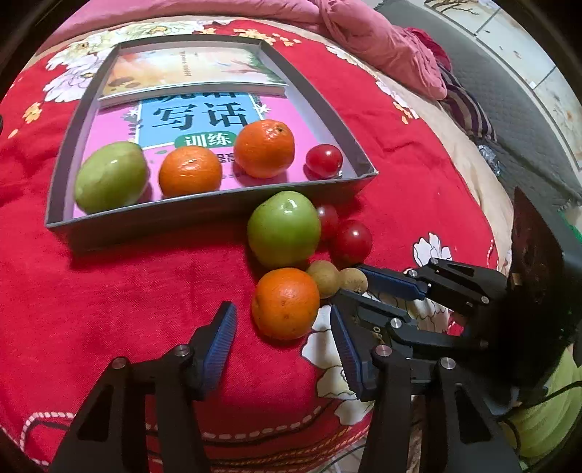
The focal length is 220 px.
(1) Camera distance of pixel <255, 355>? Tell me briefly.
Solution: Maybe 0.117 metres.
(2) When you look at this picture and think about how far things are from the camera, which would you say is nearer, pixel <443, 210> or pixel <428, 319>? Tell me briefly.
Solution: Pixel <428, 319> is in front.
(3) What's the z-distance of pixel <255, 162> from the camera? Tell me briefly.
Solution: 0.134 metres.
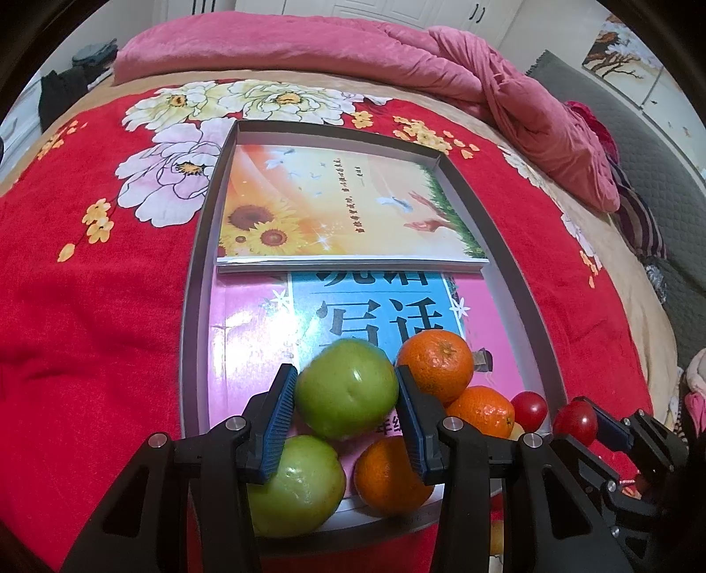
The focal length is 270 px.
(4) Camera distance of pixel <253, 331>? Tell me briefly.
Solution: Maybe 0.142 metres.
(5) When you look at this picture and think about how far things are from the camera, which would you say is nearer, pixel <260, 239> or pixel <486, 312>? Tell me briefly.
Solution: Pixel <260, 239> is in front.
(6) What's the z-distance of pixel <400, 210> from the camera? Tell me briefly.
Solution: 0.214 metres.
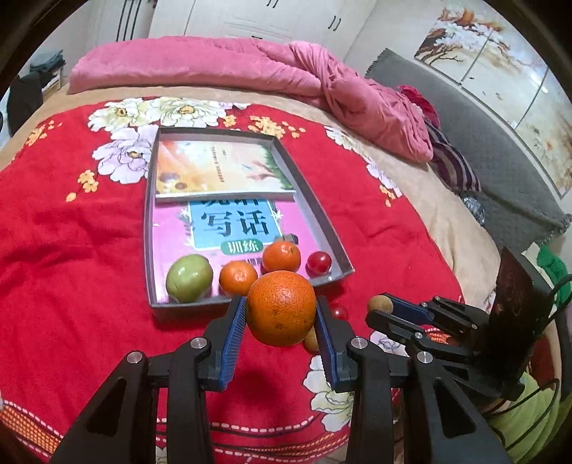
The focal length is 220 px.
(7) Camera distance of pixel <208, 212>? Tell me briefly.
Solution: Maybe 0.267 metres.
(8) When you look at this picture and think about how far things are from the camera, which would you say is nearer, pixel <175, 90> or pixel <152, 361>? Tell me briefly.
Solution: Pixel <152, 361> is in front.
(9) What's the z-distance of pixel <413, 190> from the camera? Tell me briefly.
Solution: 0.583 metres.
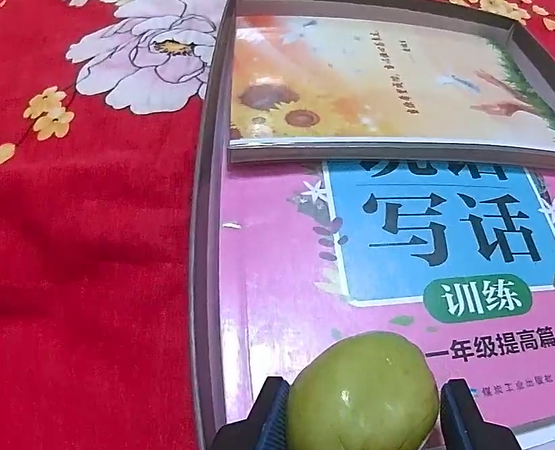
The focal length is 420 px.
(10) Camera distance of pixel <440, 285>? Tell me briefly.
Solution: Maybe 0.158 metres.
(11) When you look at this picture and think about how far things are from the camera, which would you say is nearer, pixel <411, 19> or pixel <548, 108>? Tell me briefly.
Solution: Pixel <548, 108> is in front.
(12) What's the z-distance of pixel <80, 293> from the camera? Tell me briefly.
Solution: 0.161 metres.
